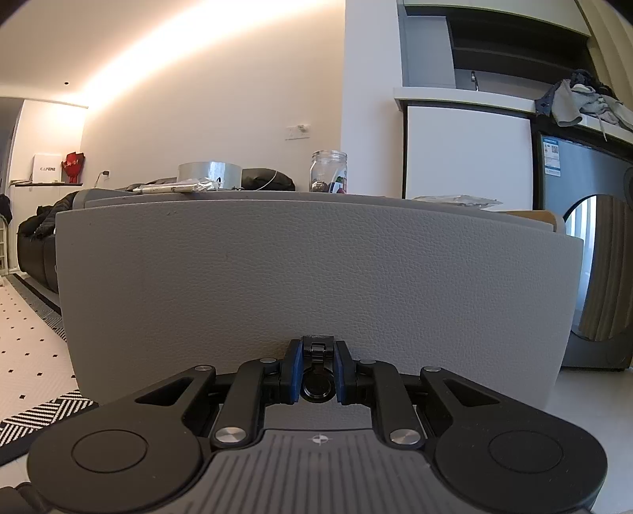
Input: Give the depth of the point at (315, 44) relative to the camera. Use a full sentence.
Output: Measured from the camera, the point at (315, 44) is 150.5 centimetres away.
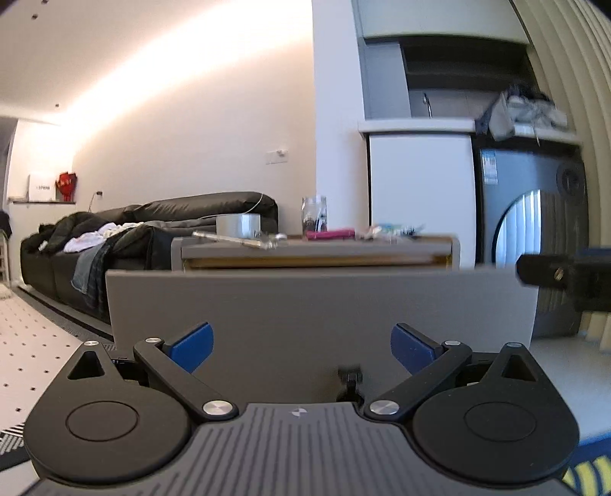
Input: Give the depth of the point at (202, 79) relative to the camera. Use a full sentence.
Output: Measured from the camera, the point at (202, 79) is 214.0 centimetres away.
